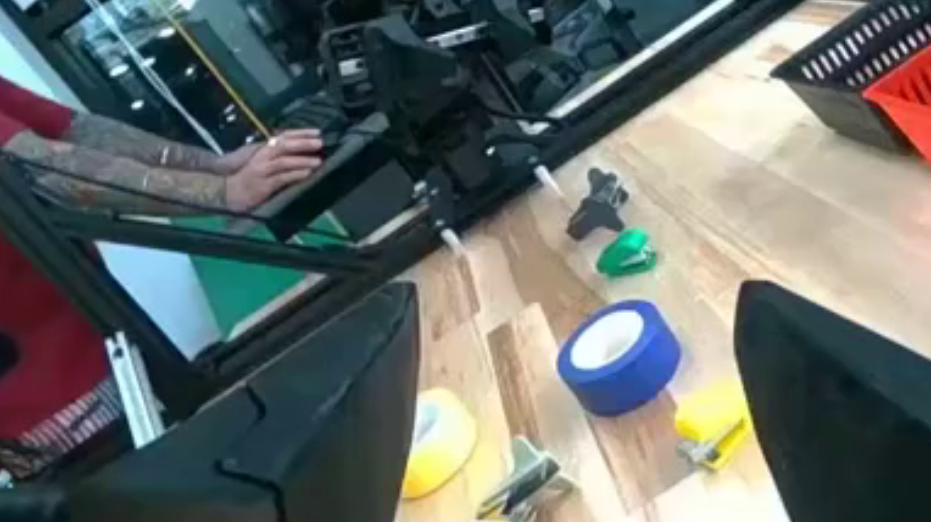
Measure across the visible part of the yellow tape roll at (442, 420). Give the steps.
Real size ≈ 5.3 cm
Opposite edges: (435, 488), (451, 394)
Size in the image = sqrt((451 - 435)^2 + (488 - 394)^2) = 95 px
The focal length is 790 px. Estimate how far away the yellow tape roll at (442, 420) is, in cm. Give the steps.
Distance from the camera = focal length * real size / size in the image = 790 * 5.3 / 95 = 44.1 cm
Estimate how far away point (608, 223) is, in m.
0.59
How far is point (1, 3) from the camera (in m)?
3.31
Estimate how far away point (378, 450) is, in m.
0.09
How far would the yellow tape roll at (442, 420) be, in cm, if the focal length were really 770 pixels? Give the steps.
Distance from the camera = focal length * real size / size in the image = 770 * 5.3 / 95 = 43.0 cm
